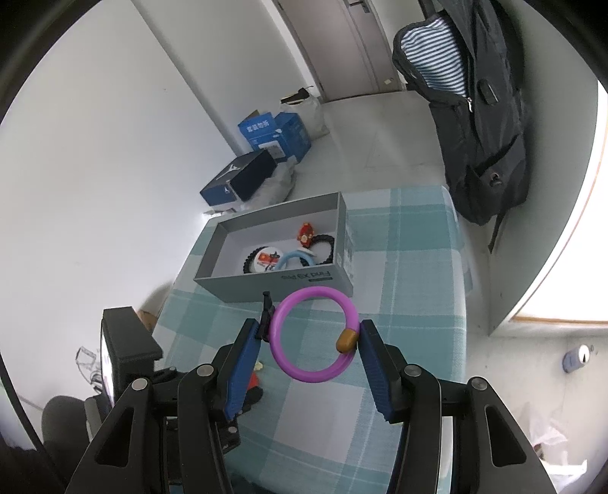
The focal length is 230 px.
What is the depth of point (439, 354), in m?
0.170
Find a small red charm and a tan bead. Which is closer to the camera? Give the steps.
Small red charm: pixel (306, 232), depth ≈ 29.2 cm
Tan bead: pixel (347, 340), depth ≈ 11.3 cm
Compare the depths: 11.3 < 29.2
Answer: tan bead
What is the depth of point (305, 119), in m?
1.339
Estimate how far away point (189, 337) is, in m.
0.299
